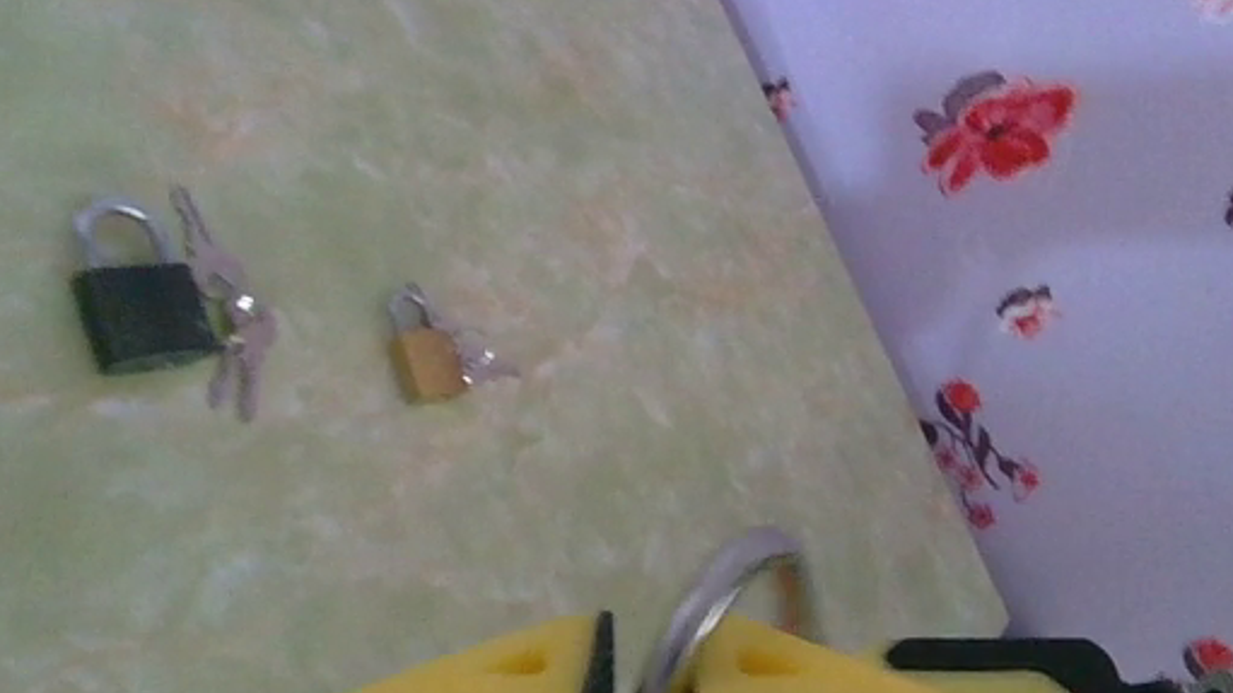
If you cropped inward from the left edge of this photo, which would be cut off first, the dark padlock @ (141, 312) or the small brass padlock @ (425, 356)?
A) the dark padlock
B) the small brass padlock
A

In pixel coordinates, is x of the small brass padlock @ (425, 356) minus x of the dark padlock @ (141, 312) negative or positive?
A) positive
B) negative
A

